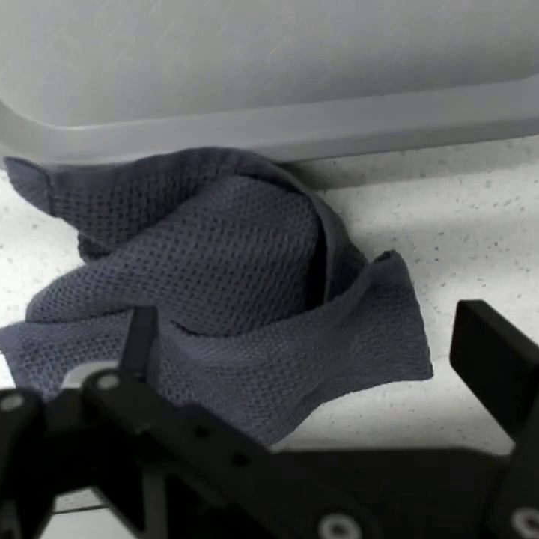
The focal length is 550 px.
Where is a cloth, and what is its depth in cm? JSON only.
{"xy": [216, 244], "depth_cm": 22.9}
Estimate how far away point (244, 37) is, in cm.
22.3
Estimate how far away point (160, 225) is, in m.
0.230
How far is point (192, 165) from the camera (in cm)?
23.1
